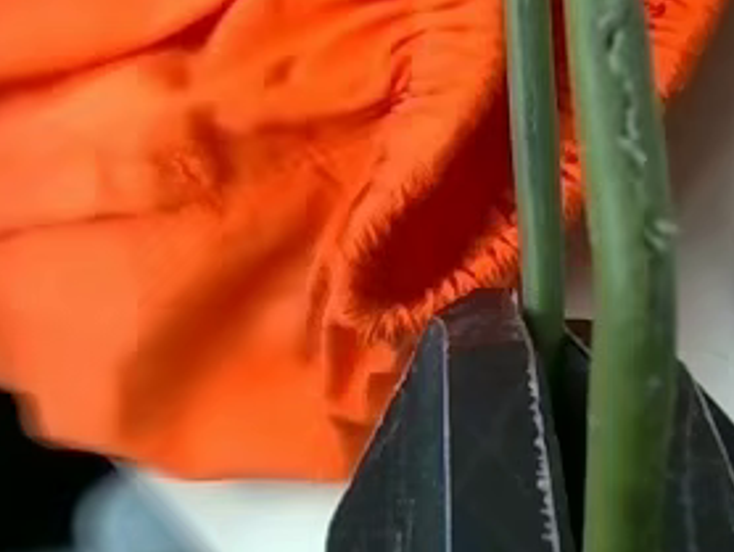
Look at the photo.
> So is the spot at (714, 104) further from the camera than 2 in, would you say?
Yes.
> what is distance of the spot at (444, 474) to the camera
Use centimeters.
Roughly 6.6 cm.
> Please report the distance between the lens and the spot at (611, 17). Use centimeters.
Roughly 5.6 cm.
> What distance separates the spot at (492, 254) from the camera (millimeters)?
Roughly 127 mm.
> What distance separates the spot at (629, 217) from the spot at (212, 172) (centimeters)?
Roughly 12.2 cm.
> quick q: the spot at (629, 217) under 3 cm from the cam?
No.
